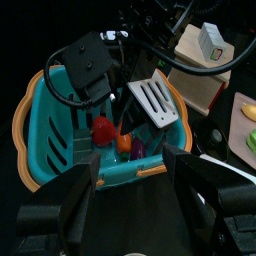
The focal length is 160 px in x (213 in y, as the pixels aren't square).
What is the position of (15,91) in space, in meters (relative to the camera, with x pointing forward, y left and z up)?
(0.346, 0.252, 0.063)

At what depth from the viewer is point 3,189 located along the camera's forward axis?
29.6 centimetres

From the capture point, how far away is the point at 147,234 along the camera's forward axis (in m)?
0.293

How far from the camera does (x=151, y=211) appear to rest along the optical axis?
313 mm

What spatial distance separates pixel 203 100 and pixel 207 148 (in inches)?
4.80

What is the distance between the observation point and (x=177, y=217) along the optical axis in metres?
0.314

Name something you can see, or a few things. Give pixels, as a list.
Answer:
- basket (60, 150)
- carrot (124, 142)
- metal spatula (155, 100)

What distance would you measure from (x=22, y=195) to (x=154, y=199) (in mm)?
258

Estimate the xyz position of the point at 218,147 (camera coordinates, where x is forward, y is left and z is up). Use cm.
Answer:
(39.0, -22.5, -3.5)

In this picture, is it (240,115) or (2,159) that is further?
(240,115)

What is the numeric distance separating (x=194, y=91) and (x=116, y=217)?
334 mm

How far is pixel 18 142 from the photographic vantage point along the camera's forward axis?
0.692 ft

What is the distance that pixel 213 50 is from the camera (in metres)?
0.392

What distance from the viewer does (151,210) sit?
314 mm

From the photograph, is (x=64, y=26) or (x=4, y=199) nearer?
(x=4, y=199)

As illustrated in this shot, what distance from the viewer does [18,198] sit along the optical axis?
293 millimetres

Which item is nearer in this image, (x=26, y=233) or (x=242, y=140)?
(x=26, y=233)

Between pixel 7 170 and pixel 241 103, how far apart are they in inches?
25.77
